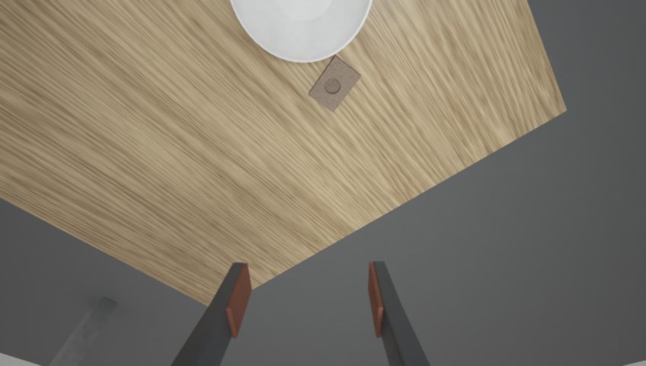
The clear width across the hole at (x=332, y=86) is 2.4 centimetres.
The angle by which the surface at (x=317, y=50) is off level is 57 degrees.
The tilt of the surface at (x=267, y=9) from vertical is 48 degrees.
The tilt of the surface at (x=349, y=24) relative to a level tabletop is 54 degrees.
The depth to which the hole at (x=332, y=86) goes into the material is 0.9 centimetres.
